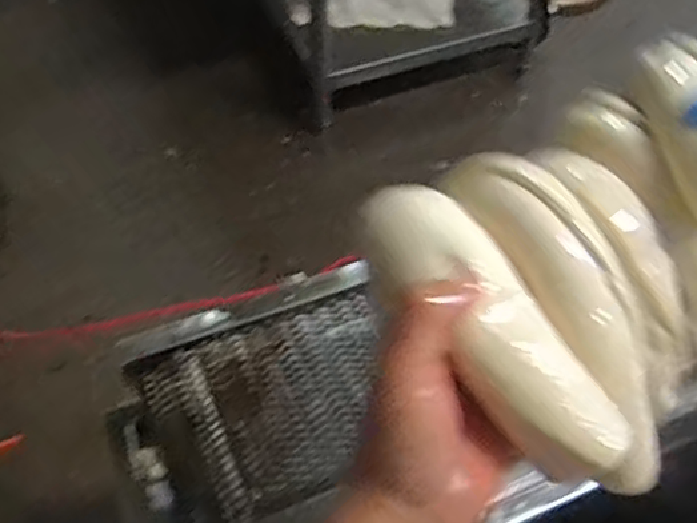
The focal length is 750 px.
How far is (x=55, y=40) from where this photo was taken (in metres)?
2.675

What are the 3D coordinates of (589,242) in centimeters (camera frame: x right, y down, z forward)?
(10.6, -0.8, 32.3)

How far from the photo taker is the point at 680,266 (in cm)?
35.4

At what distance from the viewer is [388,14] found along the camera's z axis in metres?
2.027

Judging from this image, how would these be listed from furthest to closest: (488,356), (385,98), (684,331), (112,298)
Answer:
(385,98), (112,298), (684,331), (488,356)

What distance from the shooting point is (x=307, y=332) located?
0.690 metres

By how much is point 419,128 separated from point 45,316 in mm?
1062

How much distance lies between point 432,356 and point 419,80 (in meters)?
1.825

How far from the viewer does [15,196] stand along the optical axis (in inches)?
66.70

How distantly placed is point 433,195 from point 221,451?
14.07 inches

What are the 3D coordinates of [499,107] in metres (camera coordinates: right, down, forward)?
(0.430, -0.439, 2.117)

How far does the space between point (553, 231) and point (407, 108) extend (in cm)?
177.2

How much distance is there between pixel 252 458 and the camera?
0.614 meters

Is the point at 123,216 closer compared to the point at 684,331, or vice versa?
the point at 684,331

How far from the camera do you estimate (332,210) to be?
6.603 feet

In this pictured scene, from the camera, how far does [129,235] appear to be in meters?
1.805

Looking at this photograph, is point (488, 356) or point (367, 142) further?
point (367, 142)

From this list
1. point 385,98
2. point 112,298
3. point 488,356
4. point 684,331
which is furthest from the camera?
point 385,98

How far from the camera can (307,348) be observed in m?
0.679

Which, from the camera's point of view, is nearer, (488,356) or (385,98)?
(488,356)

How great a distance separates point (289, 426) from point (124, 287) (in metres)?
1.255

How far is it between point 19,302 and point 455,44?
1.238 metres

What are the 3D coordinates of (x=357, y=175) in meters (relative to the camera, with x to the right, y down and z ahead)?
(0.026, -0.232, 2.025)
